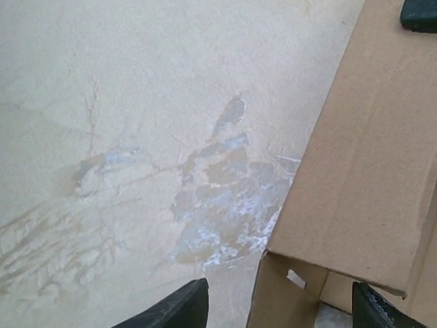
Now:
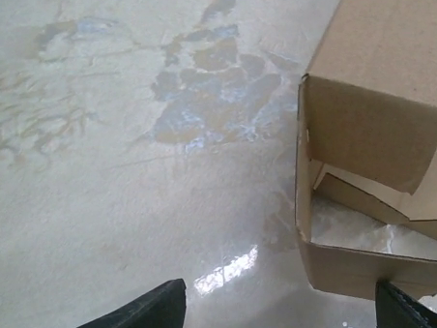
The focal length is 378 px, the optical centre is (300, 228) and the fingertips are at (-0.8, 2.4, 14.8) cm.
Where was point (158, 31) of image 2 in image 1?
[174, 151]
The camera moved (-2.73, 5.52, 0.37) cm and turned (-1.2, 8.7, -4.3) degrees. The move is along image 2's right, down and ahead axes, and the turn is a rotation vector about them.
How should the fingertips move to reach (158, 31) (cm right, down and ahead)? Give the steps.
Same point in image 1: (174, 151)
Lens distortion: small
Without the rotation = (174, 151) rotated by (1.2, -8.7, 4.3) degrees = (113, 125)
Parallax in y = 125 − 31 = 94 px
Pixels from centre = 125 − 228 = -103 px
Depth = (focal length × move down − pixels from centre × move ahead) ÷ parallax = (378 × 5.52 − (-103) × 0.37) ÷ 94 = (2086.56 − (-38.11)) ÷ 94 = 2124.67 ÷ 94 = 22.6 cm
Right of the camera ≈ -8.6 cm
Down from the camera ≈ -11.9 cm
From the fingertips = (right, down, depth) − fingertips = (-8.6, -11.9, 22.6) − (-0.8, 2.4, 14.8) = (-7.8, -14.3, 7.8) cm
If I closed now, would that point be between the fingertips? no
